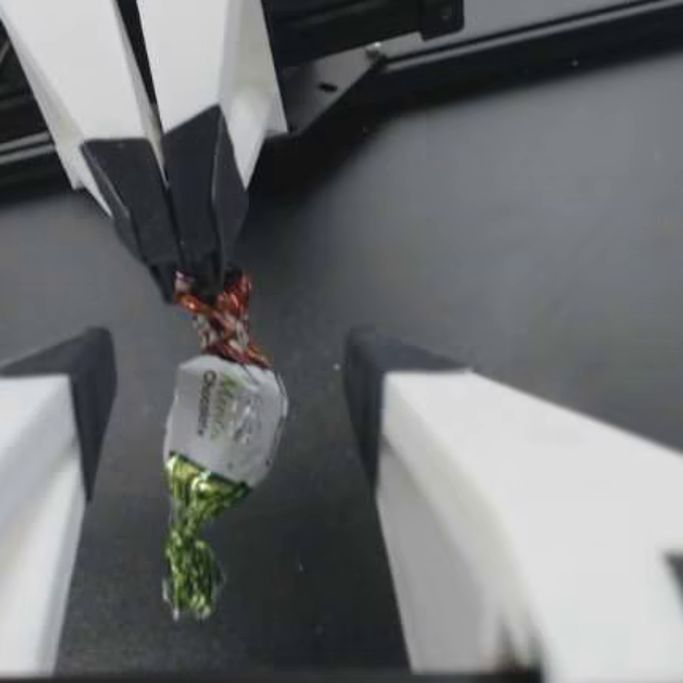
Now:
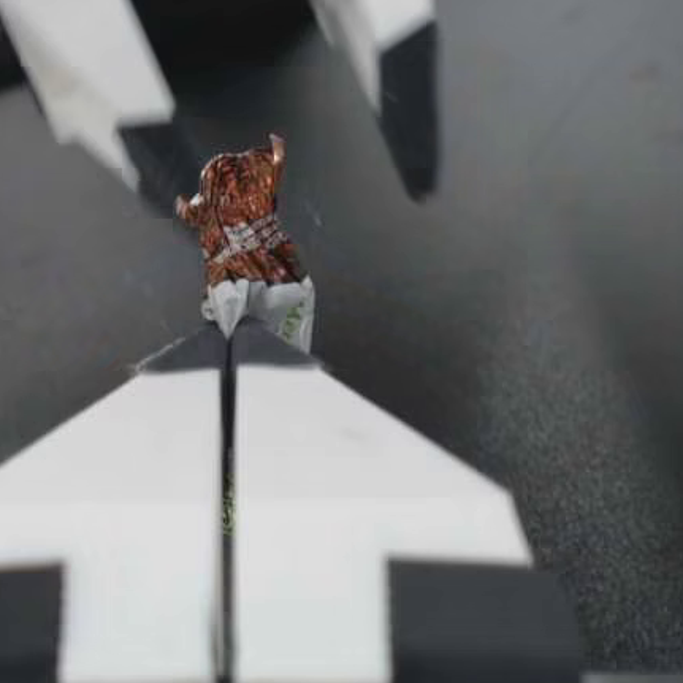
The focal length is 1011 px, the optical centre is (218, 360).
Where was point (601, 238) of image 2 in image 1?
[618, 399]
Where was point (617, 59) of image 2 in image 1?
[633, 223]
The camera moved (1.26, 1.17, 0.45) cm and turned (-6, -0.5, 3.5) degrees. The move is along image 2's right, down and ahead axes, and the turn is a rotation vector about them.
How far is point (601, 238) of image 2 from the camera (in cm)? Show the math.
In image 1: (618, 399)
Lens distortion: small
With the camera's turn undone = (618, 399) rotated by (6, 0.5, -3.5) degrees = (628, 268)
Shift in y = 268 - 238 = 30 px
Pixels from centre = 268 - 360 = -92 px
Depth = (focal length · move down - pixels from centre · move ahead) / shift = (1011 · 1.17 - (-92) · 0.45) / 30 = (1182.87 - (-41.4)) / 30 = 1224.27 / 30 = 40.8 cm
